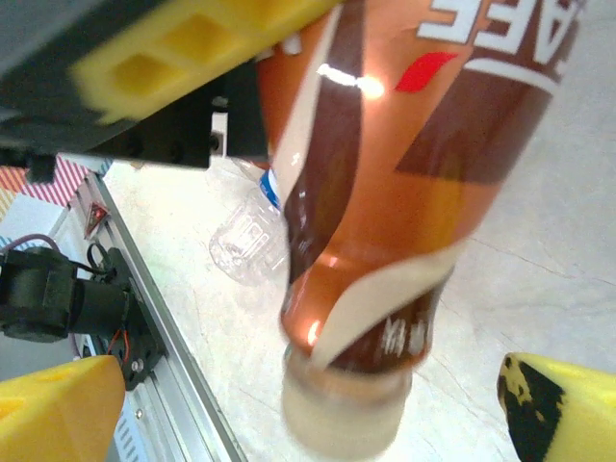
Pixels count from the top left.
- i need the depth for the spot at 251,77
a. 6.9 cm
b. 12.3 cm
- b.
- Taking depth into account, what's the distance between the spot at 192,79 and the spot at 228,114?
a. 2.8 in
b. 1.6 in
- a.
